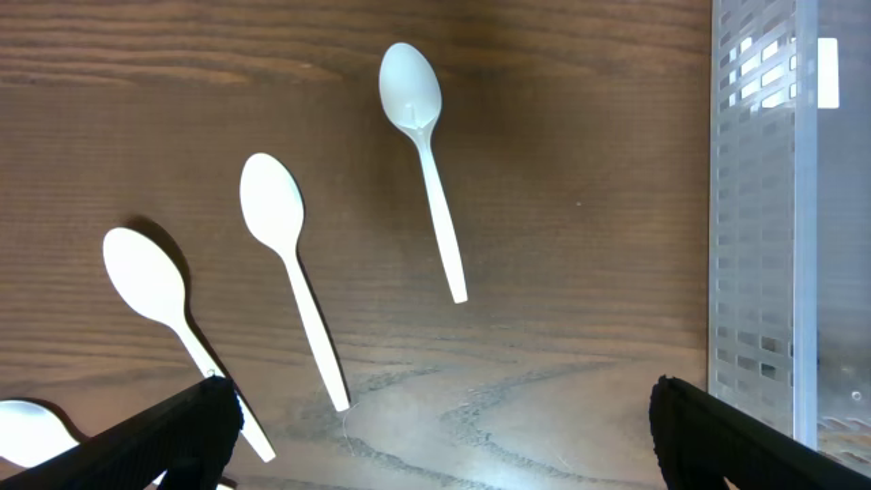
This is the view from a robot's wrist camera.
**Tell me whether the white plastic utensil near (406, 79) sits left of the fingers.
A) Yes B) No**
A

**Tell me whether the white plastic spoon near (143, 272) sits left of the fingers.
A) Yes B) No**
A

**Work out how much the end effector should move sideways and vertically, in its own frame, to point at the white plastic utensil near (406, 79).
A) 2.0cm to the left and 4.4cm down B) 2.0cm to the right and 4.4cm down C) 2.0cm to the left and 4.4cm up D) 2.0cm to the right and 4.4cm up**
C

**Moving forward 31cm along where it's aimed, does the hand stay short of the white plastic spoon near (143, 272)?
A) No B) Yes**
A

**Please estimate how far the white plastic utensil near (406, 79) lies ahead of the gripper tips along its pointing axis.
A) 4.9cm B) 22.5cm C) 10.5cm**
B

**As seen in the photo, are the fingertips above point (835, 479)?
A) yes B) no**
A

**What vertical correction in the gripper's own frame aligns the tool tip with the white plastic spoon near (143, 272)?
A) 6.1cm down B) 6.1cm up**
A

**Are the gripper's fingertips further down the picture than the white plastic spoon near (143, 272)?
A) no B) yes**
B

